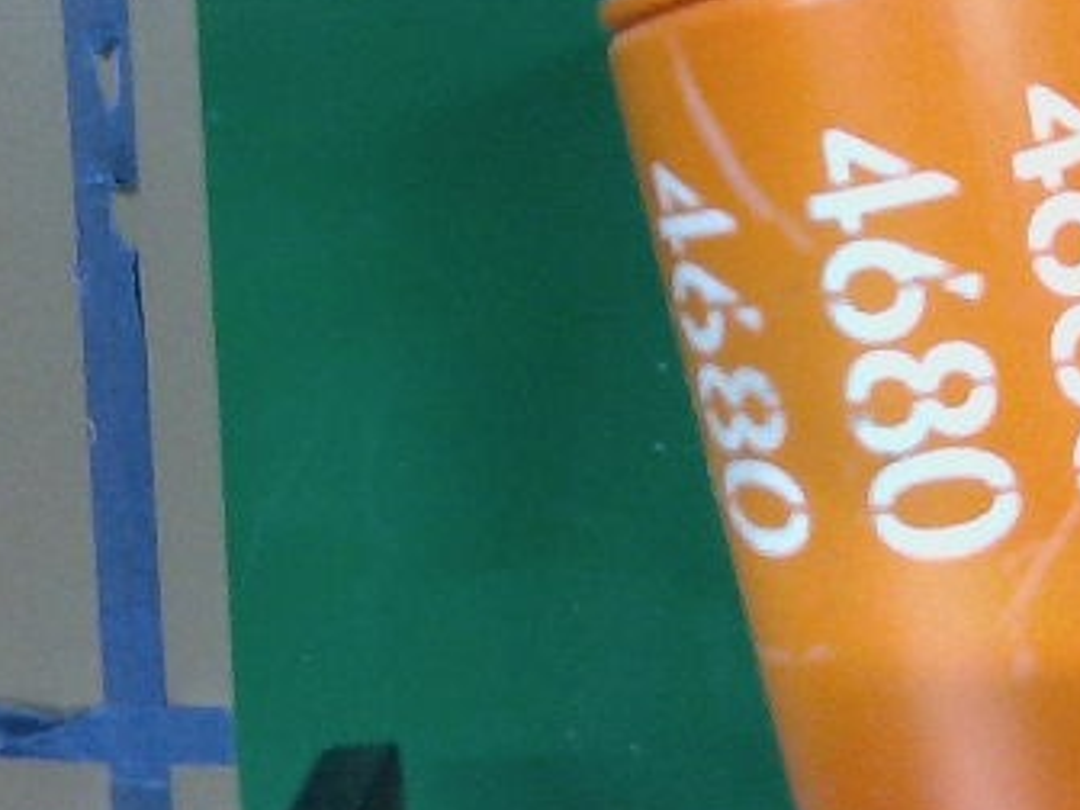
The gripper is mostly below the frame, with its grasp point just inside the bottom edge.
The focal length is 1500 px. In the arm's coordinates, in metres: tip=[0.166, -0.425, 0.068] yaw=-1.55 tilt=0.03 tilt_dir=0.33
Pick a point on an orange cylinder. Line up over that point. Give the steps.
Orange cylinder: pixel (895, 136)
Going straight down, the gripper lands at: (847, 755)
Offset right in the picture: about 0.002 m
Offset up in the picture: about 0.069 m
Picture right, in the arm's axes = (cos(yaw), sin(yaw)) = (cos(-1.55), sin(-1.55)) = (0.021, -1.000)
Picture up, in the arm's axes = (-sin(yaw), cos(yaw)) = (1.000, 0.021)
Move = offset right * picture right + offset up * picture up = 0.002 * (0.021, -1.000) + 0.069 * (1.000, 0.021) = (0.069, -0.001) m
Goal = tip + move = (0.166, -0.425) + (0.069, -0.001) = (0.235, -0.426) m
Distance to move = sqrt(0.069^2 + (-0.001)^2) = 0.069 m
Lined up before the move (within 0.02 m)? 0.069 >= 0.02, so no
